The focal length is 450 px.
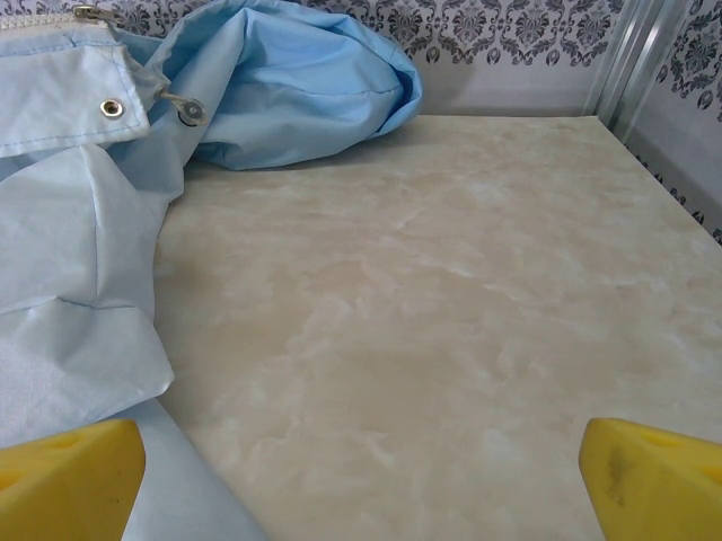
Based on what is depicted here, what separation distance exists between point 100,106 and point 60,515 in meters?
0.238

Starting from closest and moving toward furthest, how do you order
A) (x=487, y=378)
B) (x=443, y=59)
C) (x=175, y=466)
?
(x=175, y=466)
(x=487, y=378)
(x=443, y=59)

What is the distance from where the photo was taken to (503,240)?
0.286 meters

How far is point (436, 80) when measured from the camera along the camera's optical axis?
0.437 metres

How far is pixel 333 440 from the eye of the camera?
18.6 centimetres

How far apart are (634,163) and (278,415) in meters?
0.352

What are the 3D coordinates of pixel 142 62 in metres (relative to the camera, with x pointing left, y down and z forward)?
(0.145, -0.141, 0.291)

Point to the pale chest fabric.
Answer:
[68,282]

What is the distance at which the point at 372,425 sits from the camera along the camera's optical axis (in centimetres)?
19.1

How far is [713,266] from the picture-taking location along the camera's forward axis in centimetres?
27.4

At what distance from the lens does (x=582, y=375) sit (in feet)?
0.698

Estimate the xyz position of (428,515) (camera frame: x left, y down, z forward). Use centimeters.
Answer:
(-2.5, 9.0, 16.5)

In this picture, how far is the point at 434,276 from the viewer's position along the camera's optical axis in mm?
259

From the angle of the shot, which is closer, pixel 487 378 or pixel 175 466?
pixel 175 466

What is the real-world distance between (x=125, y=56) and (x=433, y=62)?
28.2 centimetres

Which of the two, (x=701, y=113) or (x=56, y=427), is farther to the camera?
(x=701, y=113)

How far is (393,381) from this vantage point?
207 millimetres

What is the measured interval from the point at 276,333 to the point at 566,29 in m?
0.400

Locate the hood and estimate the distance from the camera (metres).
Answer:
[293, 79], 0.325 metres
